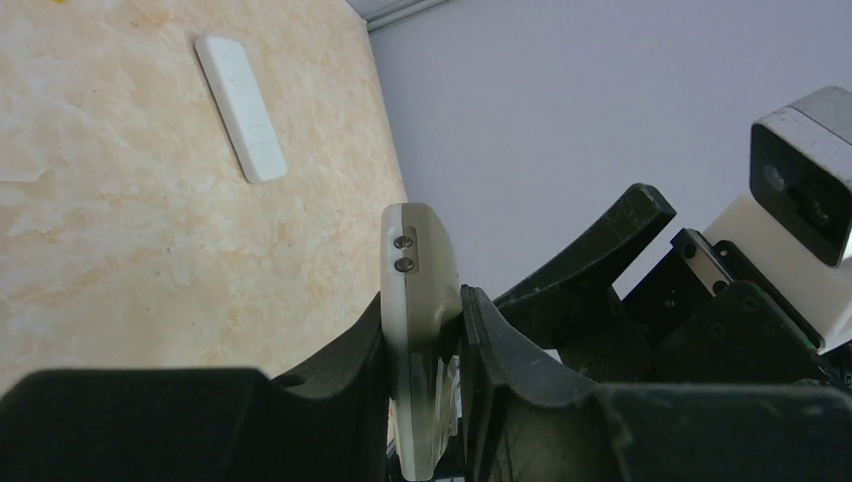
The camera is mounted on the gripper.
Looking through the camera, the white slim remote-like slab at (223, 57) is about 15.1 in away.
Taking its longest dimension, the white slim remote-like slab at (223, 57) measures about 5.2 in.
